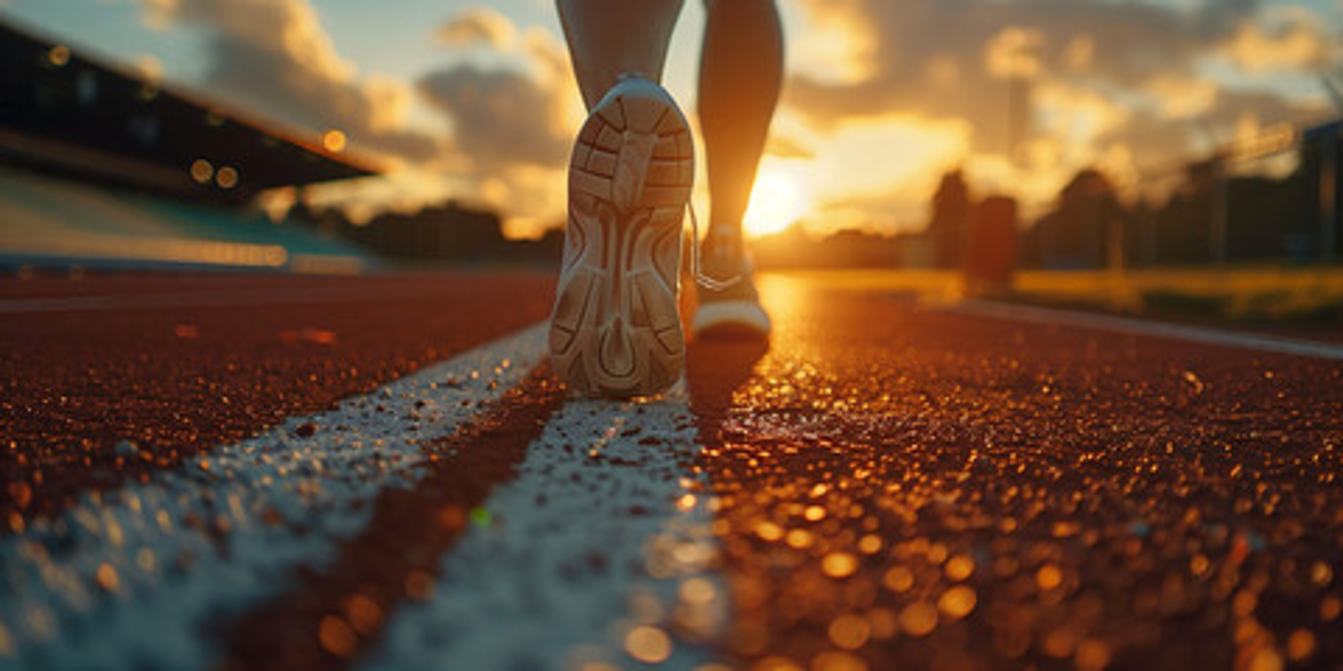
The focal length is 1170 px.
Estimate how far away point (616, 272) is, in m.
0.953
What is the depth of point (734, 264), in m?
1.376
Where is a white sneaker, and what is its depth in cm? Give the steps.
Pixel: (625, 247)
Opposite edges: (611, 395), (639, 79)
Size in the image = sqrt((639 - 611)^2 + (395 - 79)^2) = 317 px
True size: about 26.0 cm
Distance from the camera = focal length * true size / size in the image = 1170 * 26.0 / 317 = 96.0 cm
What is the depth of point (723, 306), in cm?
142.7
